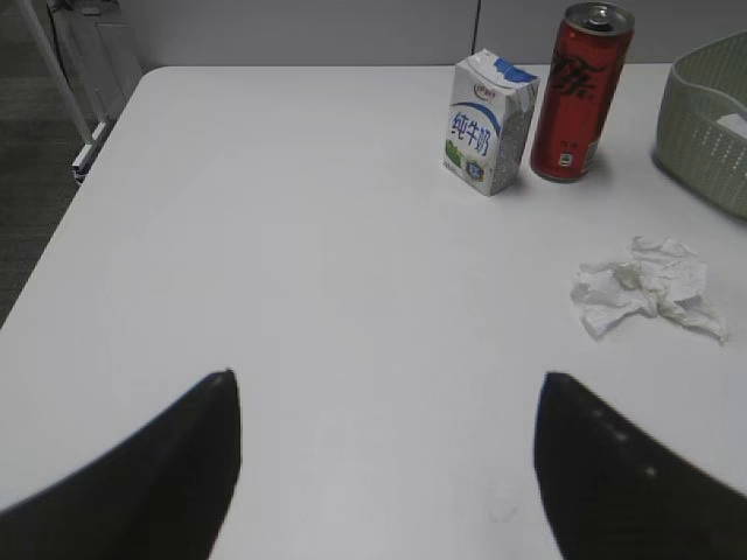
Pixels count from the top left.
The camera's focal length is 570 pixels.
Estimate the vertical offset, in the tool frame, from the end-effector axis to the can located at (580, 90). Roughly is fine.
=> 0.04 m up.
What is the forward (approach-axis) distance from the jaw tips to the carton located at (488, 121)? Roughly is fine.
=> 0.39 m.
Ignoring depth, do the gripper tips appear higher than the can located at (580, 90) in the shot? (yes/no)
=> No.
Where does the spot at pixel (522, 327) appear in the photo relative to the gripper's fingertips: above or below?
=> Above.
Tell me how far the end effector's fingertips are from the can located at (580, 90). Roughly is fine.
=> 0.42 m.
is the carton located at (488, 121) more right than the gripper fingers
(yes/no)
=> Yes.
